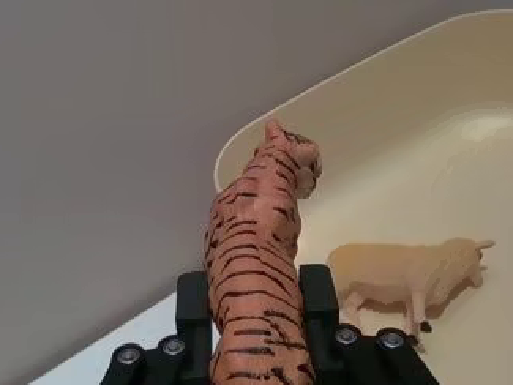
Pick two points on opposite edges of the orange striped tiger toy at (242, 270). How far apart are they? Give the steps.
True size ≈ 2.4 cm
Edges: (205, 269), (297, 272)
Size in the image = sqrt((297 - 205)^2 + (272 - 269)^2) = 92 px
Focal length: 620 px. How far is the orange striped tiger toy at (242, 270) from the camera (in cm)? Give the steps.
Depth = focal length * true size / size in the image = 620 * 2.4 / 92 = 16.2 cm
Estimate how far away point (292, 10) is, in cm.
33.2
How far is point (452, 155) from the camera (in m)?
0.41
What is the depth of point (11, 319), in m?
0.33
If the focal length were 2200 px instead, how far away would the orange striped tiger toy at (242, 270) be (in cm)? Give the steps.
Depth = focal length * true size / size in the image = 2200 * 2.4 / 92 = 57.4 cm
